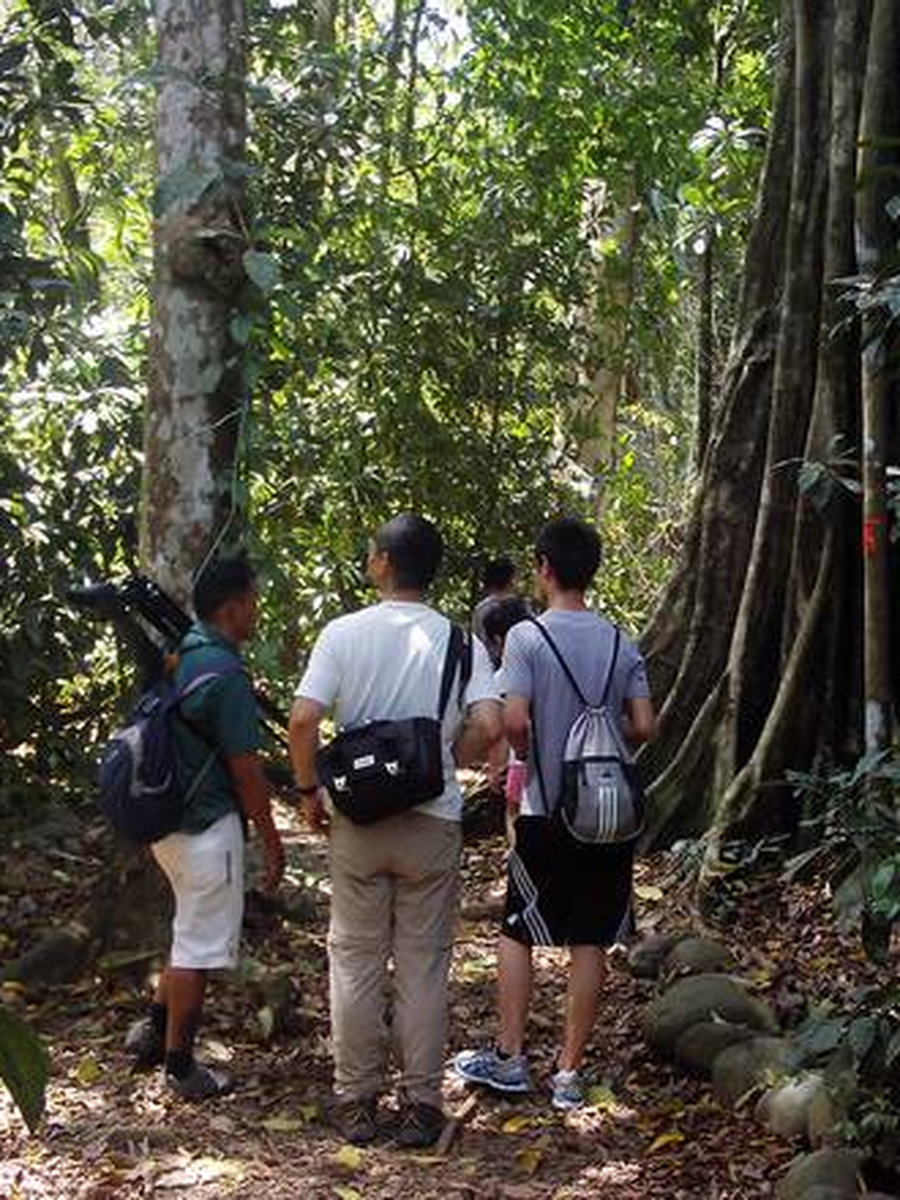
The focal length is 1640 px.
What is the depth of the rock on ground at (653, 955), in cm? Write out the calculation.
Edge pixels: (672, 931), (638, 978)
True size ≈ 21.5 cm
Size in pixels = √((672 - 638)² + (978 - 931)²) = 58 px
Distance from the camera = focal length · true size / size in pixels = 1640 · 21.5 / 58 = 607.9 cm
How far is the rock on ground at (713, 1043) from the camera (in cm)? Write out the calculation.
Edge pixels: (684, 1072), (741, 1024)
True size ≈ 23.1 cm
Size in pixels = √((741 - 684)² + (1072 - 1024)²) = 75 px
Distance from the camera = focal length · true size / size in pixels = 1640 · 23.1 / 75 = 505.1 cm
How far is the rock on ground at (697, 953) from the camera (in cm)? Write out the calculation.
Edge pixels: (662, 965), (733, 958)
True size ≈ 25.6 cm
Size in pixels = √((733 - 662)² + (965 - 958)²) = 71 px
Distance from the camera = focal length · true size / size in pixels = 1640 · 25.6 / 71 = 591.3 cm
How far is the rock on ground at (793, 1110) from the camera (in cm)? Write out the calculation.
Edge pixels: (756, 1108), (832, 1108)
True size ≈ 20.8 cm
Size in pixels = 832 - 756 = 76 px
Distance from the camera = focal length · true size / size in pixels = 1640 · 20.8 / 76 = 448.8 cm
